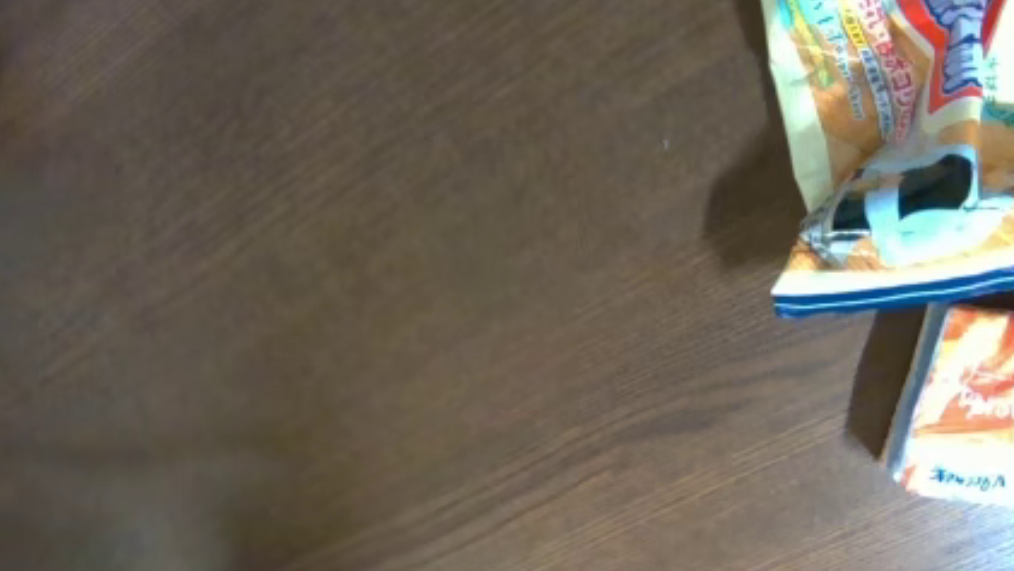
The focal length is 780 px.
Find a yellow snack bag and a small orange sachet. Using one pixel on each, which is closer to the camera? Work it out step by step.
Yellow snack bag: at (971, 196), depth ≈ 25.2 cm
Small orange sachet: at (993, 367), depth ≈ 30.1 cm
Compare the depths: 25.2 < 30.1
Answer: yellow snack bag
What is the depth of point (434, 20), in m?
0.331
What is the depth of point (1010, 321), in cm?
29.8
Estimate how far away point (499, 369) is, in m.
0.360
